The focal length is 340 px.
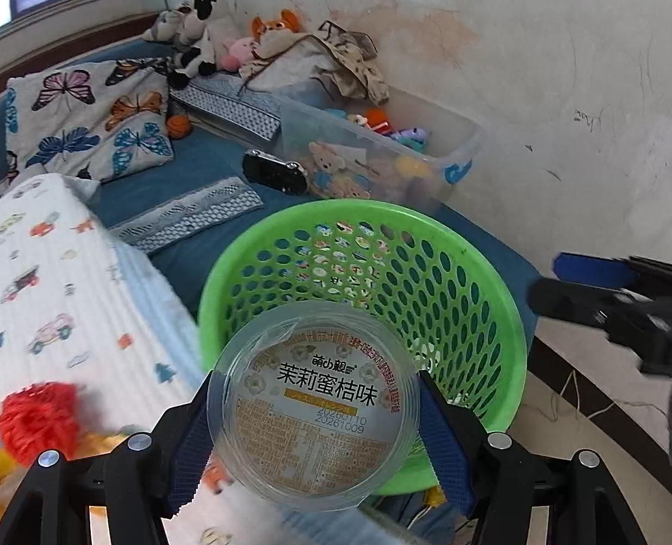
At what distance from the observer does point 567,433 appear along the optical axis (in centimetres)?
85.0

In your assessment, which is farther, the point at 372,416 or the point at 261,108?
the point at 261,108

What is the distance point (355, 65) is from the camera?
0.734 metres

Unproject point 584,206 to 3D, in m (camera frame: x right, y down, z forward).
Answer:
(0.600, -0.169, 0.634)

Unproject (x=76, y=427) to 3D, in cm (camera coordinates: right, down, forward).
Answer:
(-15.3, 9.0, 13.8)

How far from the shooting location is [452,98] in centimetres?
71.7

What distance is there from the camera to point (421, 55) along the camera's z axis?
0.695 metres

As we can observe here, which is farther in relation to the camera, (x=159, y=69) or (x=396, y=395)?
(x=159, y=69)

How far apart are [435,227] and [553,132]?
1.825 ft

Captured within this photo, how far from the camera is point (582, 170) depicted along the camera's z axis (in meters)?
0.598

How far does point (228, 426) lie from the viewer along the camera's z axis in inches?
3.58

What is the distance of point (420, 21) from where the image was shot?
0.636 meters

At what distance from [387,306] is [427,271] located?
0.084 metres

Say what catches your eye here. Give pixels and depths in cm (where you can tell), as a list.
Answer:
- red mesh ball [38,419]
- clear plastic cup [315,413]
- car-print quilt [19,291]
- green basket [492,302]: 29.4 cm

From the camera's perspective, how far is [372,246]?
366 millimetres

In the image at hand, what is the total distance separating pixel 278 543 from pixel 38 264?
32.9 cm

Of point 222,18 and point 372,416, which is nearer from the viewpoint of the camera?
point 372,416

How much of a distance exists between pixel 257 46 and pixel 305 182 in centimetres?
51.7
